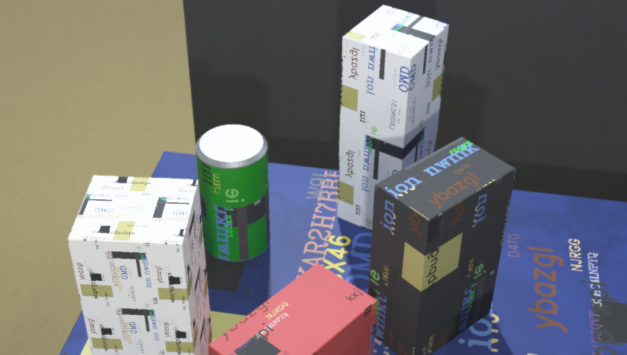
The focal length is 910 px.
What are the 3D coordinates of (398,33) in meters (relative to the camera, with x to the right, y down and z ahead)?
(0.076, -0.129, 0.817)

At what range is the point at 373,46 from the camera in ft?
2.626

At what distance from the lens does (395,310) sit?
2.521 ft

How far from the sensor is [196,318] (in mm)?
665

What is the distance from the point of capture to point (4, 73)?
94.31 inches

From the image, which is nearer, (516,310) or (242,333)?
(242,333)

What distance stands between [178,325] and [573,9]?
0.595 meters

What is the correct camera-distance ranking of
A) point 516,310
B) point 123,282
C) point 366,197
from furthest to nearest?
point 366,197 > point 516,310 > point 123,282

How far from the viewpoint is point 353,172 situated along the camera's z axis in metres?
0.896

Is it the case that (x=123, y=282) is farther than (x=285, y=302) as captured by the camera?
No

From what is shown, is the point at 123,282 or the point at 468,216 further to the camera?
the point at 468,216

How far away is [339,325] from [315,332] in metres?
0.021

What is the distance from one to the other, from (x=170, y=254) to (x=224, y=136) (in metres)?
0.259

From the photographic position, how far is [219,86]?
44.93 inches

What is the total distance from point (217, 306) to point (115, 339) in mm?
193

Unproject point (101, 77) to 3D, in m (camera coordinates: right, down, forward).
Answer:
(-0.554, -0.262, 2.384)

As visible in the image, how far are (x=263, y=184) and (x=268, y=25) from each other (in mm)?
295

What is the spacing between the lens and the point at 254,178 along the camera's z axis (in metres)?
0.831

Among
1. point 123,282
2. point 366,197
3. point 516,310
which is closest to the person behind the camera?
point 123,282

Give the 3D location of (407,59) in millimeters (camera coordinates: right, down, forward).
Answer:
(81, -102, 786)

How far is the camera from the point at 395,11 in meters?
0.851

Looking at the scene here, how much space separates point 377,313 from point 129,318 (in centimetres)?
24.0

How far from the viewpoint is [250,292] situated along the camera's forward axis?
0.855 m
